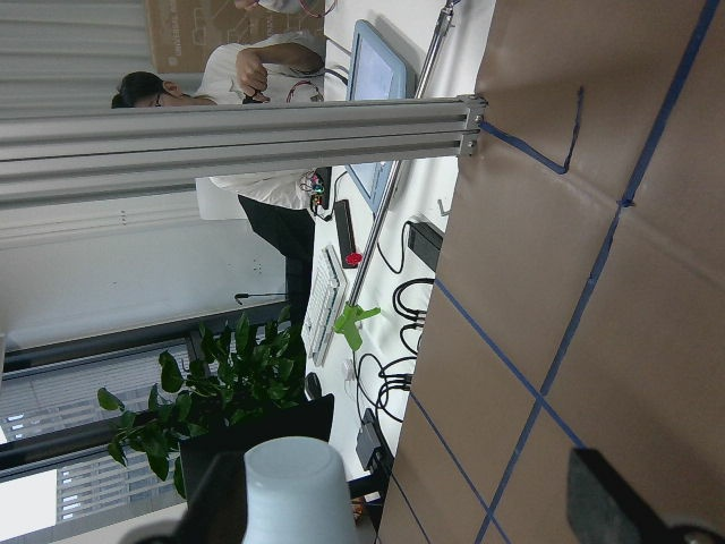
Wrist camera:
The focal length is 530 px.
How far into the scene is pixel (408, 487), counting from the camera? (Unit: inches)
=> About 38.8 inches from the camera.
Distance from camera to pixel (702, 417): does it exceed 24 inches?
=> Nope
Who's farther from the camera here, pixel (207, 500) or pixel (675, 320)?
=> Pixel (675, 320) is more distant.
